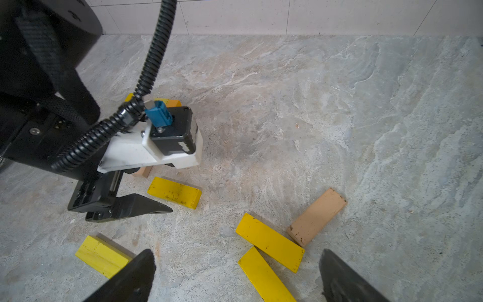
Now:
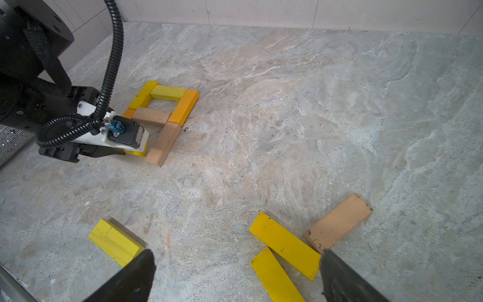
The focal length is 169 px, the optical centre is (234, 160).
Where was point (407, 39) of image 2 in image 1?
[370, 42]
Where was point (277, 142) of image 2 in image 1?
[258, 144]
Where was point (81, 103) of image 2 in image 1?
moved
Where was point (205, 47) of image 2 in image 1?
[185, 57]
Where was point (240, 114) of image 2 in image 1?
[222, 120]
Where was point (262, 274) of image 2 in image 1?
[249, 272]
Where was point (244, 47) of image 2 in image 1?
[223, 55]
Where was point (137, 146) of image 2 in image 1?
moved
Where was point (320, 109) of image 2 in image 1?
[296, 111]
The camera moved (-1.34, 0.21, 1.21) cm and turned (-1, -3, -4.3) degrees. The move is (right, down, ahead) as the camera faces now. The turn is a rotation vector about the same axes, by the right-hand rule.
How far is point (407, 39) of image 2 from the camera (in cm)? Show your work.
Match in image 1: (370, 42)
Lens distortion: small, but non-square pixels can throw off triangulation
Estimated depth ≈ 37.4 cm
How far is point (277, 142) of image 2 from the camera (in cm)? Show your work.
Match in image 1: (258, 144)
Lens distortion: small
Without the rotation = (258, 144) rotated by (1, 3, 4.3) degrees = (268, 143)
Shift in x = 268 − 277 = -9 px, too small to triangulate
Estimated depth ≈ 30.6 cm
